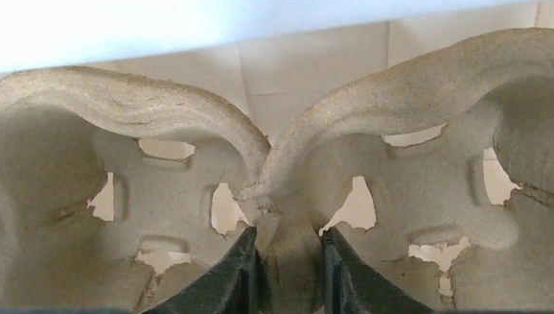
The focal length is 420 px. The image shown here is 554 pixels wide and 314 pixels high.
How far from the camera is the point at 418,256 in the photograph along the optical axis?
0.167 meters

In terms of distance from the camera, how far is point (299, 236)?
125 millimetres

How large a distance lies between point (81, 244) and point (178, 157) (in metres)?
0.052

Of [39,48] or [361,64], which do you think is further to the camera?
[361,64]

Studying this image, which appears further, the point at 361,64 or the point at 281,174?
the point at 361,64

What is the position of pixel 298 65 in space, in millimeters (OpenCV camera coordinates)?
(11, -45, 211)

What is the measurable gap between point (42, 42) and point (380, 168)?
119mm

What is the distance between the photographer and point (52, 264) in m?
0.158

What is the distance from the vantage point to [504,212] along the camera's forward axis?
0.505ft

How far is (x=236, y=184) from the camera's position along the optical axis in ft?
0.543

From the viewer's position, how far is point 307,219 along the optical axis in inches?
4.96

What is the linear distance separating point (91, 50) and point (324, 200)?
8.6 centimetres

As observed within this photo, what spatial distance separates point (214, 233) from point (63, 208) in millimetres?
58

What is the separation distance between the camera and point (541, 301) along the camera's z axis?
13.9cm

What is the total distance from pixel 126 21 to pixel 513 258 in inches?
6.19

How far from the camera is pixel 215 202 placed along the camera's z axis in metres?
0.174

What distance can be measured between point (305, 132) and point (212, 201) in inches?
2.84

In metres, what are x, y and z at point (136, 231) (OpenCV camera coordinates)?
(-0.059, 0.032, 0.176)

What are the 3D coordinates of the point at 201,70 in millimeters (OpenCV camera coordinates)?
(-38, -44, 219)

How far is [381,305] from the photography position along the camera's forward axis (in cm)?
7.3

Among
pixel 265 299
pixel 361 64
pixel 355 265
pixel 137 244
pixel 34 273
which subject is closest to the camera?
pixel 355 265

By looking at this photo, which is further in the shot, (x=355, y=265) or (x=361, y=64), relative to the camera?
(x=361, y=64)

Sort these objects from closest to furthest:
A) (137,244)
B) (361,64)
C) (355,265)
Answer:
(355,265) → (137,244) → (361,64)
